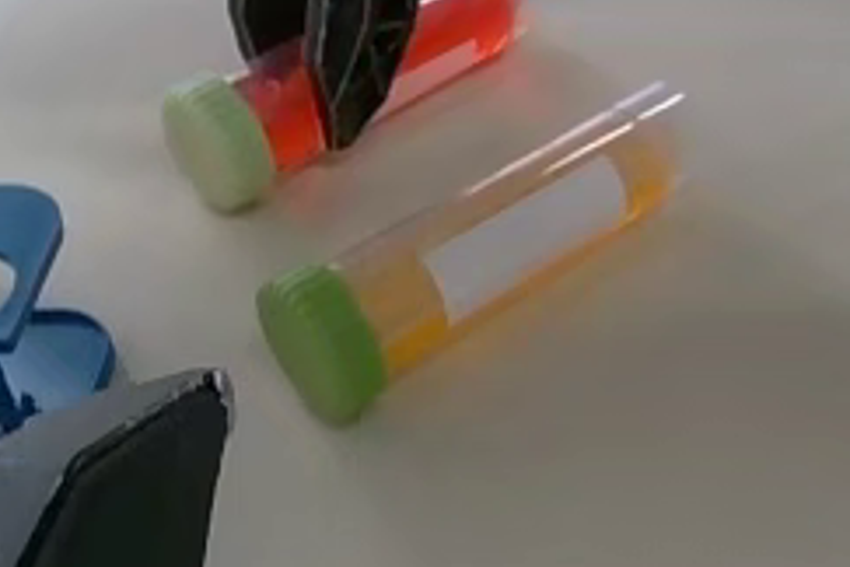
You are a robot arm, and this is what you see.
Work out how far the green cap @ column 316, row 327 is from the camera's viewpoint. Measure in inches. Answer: ~11.9 inches
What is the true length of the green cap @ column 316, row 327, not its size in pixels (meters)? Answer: ~0.035 meters
